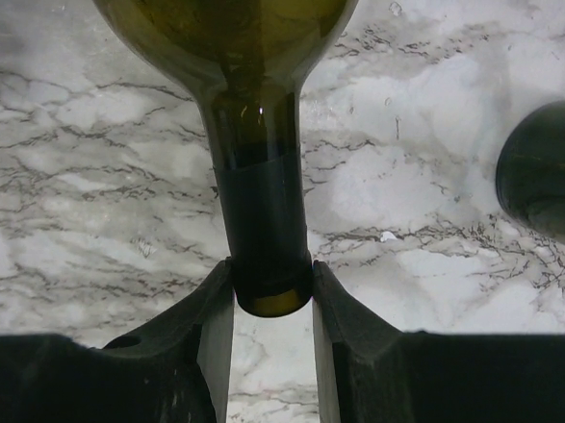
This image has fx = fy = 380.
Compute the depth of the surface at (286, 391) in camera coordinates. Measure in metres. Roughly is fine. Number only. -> 0.22
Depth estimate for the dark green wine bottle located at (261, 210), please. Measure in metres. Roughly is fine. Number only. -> 0.12
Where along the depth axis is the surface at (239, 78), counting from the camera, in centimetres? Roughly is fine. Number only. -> 10
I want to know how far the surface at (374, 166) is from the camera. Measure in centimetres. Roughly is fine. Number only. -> 19
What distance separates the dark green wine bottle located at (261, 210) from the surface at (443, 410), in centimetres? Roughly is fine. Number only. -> 9
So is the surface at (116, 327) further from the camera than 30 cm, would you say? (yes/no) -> No
